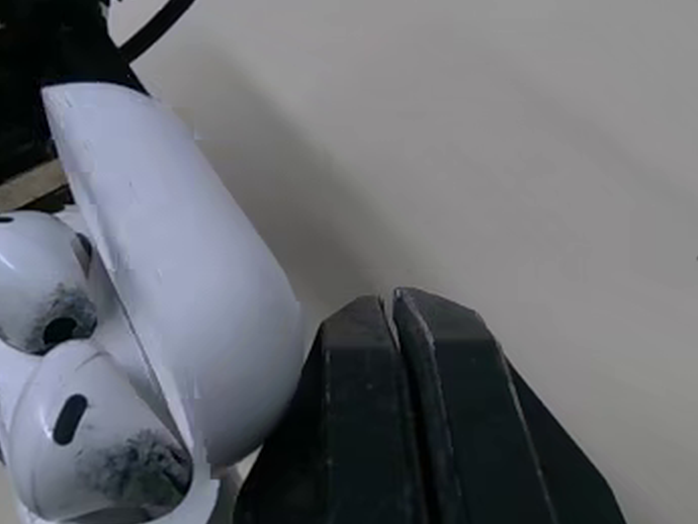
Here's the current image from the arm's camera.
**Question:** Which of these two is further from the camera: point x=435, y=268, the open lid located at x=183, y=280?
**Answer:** Point x=435, y=268 is further away.

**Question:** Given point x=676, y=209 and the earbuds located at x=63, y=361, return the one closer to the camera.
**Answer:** That would be the earbuds located at x=63, y=361.

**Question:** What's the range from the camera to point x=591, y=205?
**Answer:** 0.247 m from the camera.

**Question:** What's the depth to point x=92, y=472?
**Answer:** Maybe 0.069 m.

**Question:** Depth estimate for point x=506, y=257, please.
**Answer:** It's about 0.244 m away.

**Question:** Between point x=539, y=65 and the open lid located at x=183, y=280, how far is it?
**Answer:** Somewhere around 0.239 m.

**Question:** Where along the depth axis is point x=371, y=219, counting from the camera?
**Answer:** Around 0.265 m.

